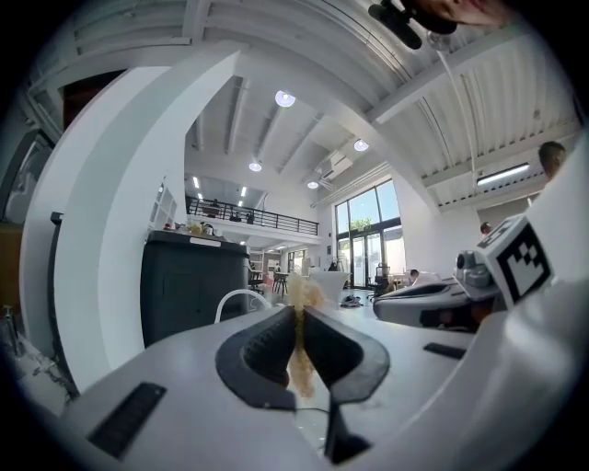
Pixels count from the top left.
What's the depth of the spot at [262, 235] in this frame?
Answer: around 647.6 cm
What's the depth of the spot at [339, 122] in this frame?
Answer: around 117.5 cm
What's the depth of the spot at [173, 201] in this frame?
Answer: around 190.9 cm
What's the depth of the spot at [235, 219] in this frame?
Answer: around 605.6 cm
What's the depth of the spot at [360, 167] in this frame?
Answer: around 495.2 cm
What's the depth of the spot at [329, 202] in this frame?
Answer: around 719.6 cm
